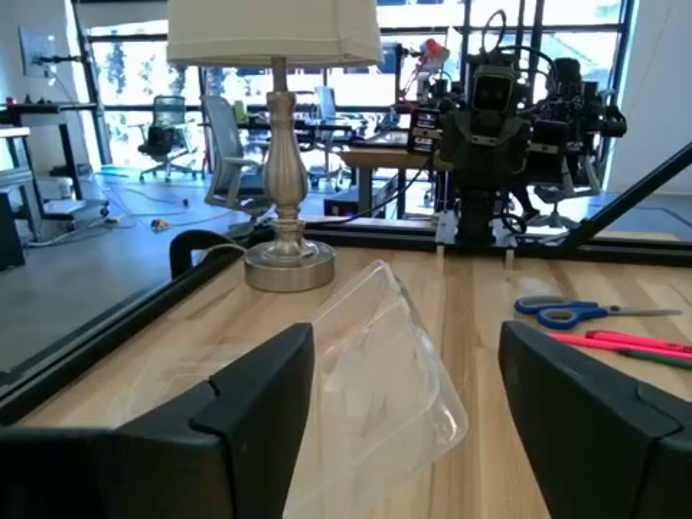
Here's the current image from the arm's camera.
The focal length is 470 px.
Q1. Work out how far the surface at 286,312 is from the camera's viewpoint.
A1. 560 mm

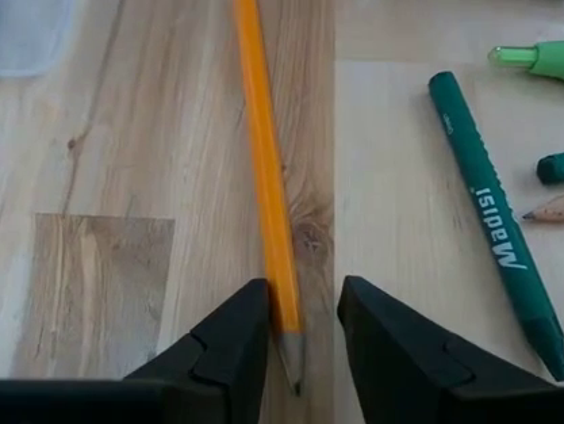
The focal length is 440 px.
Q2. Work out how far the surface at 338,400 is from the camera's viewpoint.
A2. 102 mm

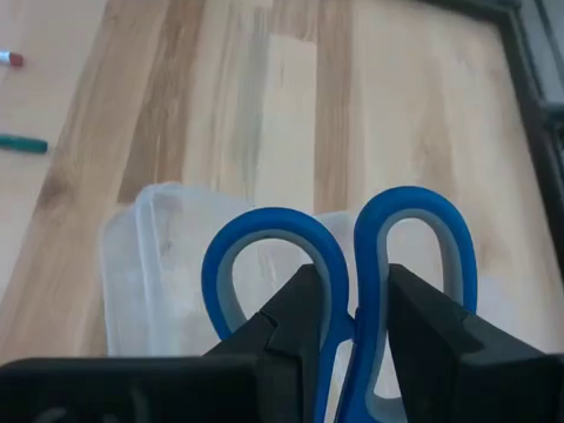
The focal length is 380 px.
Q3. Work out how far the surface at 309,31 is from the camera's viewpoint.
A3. 363 mm

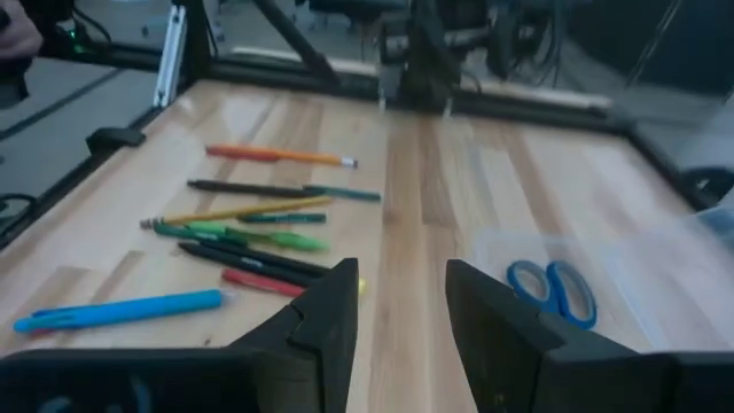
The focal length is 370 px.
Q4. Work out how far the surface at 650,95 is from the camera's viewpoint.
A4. 3296 mm

